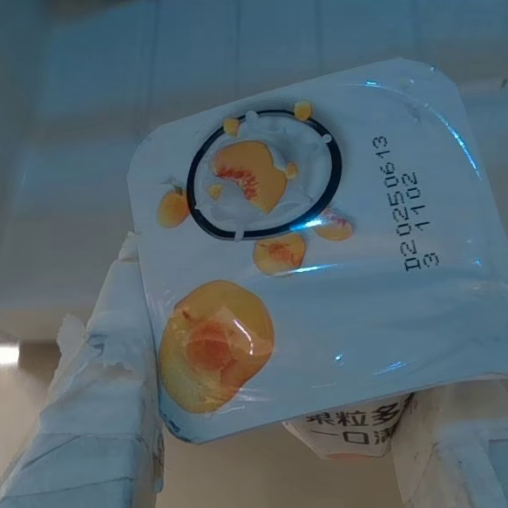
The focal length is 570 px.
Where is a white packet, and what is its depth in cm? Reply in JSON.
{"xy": [336, 292], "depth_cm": 9.6}
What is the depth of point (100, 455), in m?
0.085
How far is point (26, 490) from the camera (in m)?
0.080
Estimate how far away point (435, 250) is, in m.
0.095
